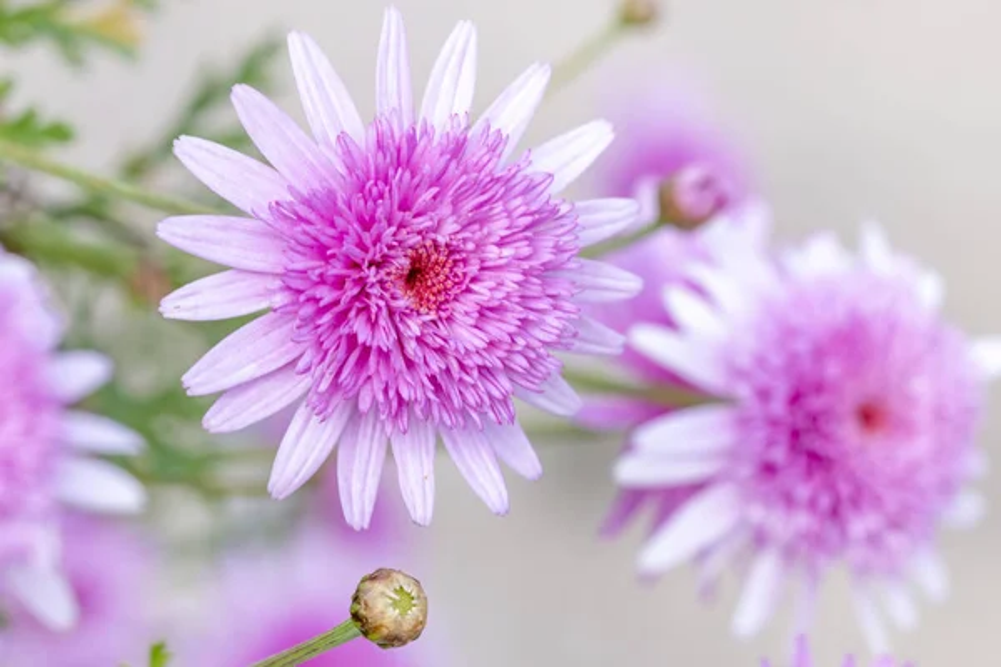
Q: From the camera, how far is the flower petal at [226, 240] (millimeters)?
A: Roughly 190 mm from the viewpoint.
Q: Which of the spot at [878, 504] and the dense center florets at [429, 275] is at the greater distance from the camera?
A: Farther: the spot at [878, 504]
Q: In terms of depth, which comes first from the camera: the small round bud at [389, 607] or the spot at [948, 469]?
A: The small round bud at [389, 607] is closer.
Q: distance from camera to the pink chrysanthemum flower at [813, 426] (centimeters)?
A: Depth: 27.1 cm.
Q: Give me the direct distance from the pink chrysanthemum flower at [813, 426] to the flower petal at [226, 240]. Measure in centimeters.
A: About 11.2 cm, straight-line.
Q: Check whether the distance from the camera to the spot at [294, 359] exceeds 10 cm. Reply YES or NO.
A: YES
